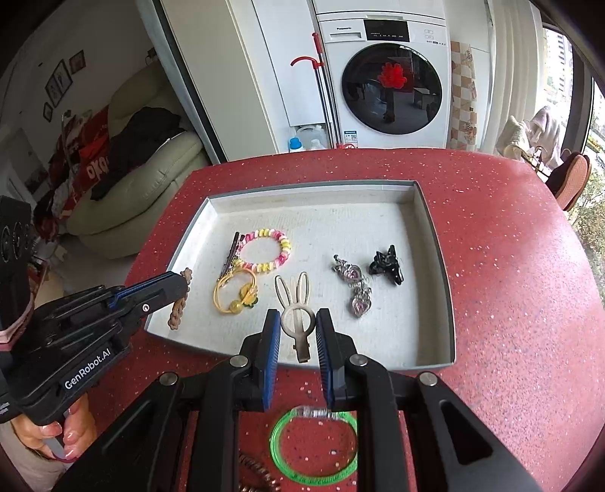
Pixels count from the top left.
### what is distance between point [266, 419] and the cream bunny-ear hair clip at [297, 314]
11.8 cm.

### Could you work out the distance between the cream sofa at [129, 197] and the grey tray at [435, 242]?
107.3 cm.

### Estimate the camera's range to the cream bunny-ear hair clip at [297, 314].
12.5 cm.

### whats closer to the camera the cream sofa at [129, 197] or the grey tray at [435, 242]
The grey tray.

